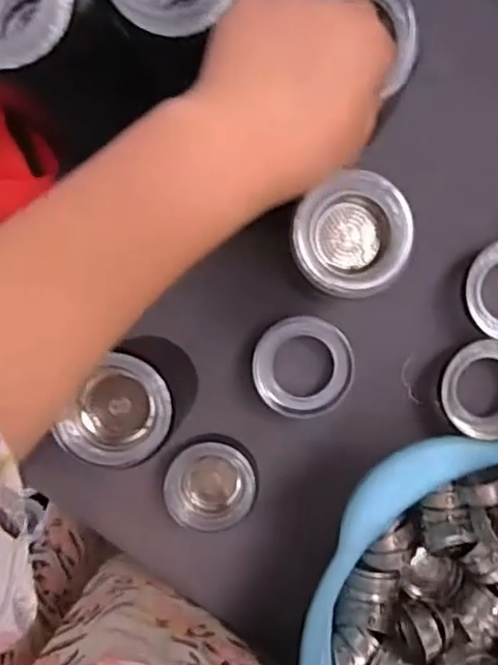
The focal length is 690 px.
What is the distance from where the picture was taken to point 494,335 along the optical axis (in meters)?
0.467

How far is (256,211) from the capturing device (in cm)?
28.4

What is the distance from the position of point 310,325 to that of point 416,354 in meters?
0.084

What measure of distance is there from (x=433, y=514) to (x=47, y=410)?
29.2 cm

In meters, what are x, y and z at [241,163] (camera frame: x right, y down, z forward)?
(-0.002, -0.063, 0.272)

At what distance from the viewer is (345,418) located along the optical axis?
1.619ft

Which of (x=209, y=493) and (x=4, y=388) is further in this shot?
(x=209, y=493)

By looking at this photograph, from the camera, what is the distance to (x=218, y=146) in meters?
0.267

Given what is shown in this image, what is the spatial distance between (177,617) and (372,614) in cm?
13.7

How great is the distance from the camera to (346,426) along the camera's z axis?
1.621 feet

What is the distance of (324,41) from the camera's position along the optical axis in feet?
0.937

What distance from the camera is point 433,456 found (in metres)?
0.394

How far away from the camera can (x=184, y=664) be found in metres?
0.389

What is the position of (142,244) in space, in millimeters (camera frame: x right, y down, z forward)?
(-38, -30, 261)

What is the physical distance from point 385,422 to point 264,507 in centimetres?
11.1

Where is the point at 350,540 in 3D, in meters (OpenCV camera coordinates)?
(0.061, 0.124, 0.395)

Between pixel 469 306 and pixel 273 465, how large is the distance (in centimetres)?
18.1

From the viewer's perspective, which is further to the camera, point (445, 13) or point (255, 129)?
point (445, 13)

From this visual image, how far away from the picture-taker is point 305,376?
0.488 m

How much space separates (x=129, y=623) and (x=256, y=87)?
13.02 inches
